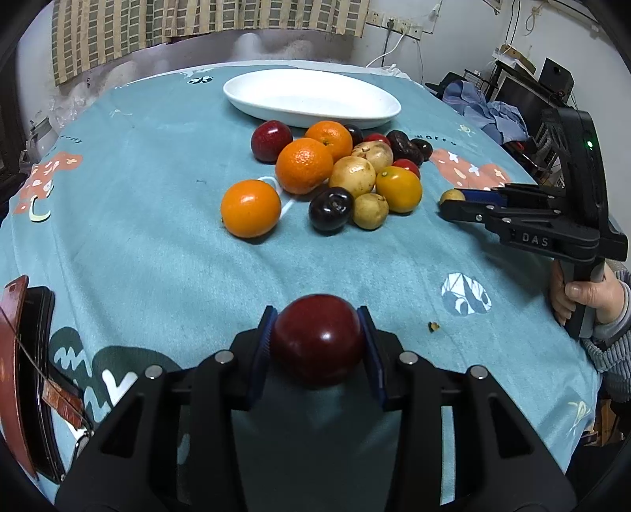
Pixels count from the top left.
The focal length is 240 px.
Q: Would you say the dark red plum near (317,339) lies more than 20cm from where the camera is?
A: No.
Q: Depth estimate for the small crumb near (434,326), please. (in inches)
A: ~5.1in.
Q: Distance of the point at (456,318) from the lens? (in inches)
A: ~5.2in.
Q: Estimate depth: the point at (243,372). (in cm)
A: ~7.1cm.
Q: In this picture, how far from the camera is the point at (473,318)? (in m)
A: ~0.133m.
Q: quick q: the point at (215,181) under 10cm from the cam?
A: No.
